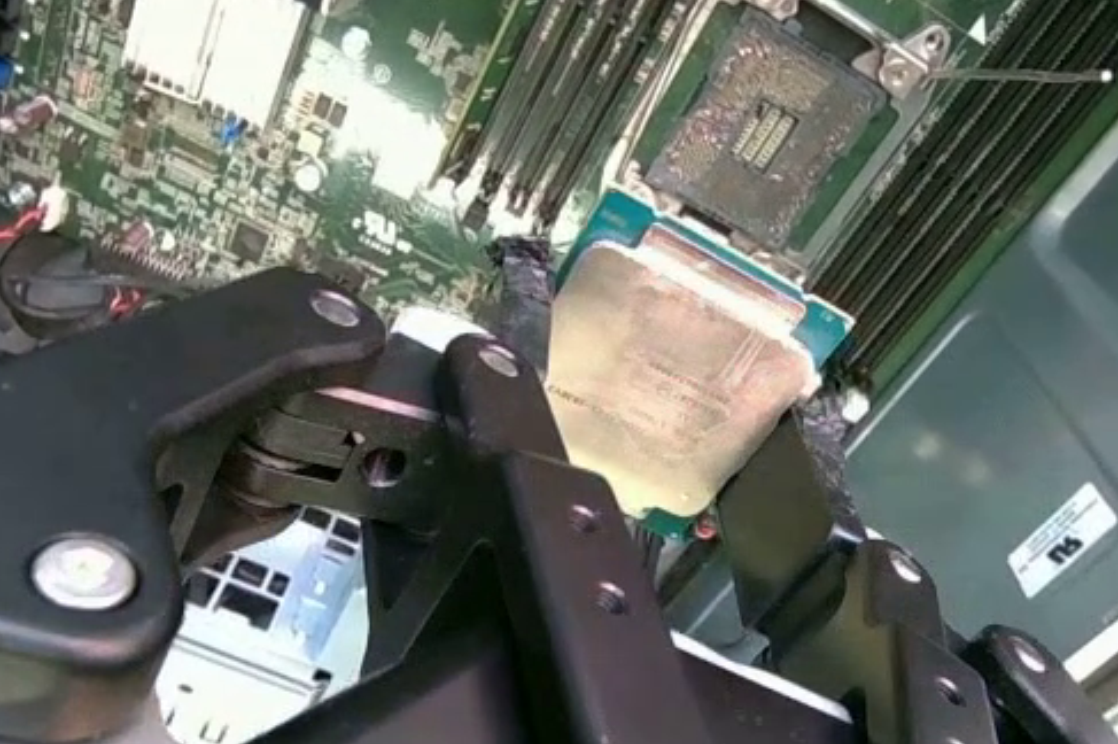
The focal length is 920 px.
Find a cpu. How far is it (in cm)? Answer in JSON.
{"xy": [685, 386], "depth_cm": 14.5}
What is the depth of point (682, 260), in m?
0.138
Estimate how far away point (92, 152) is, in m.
0.292
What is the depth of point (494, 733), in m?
0.069
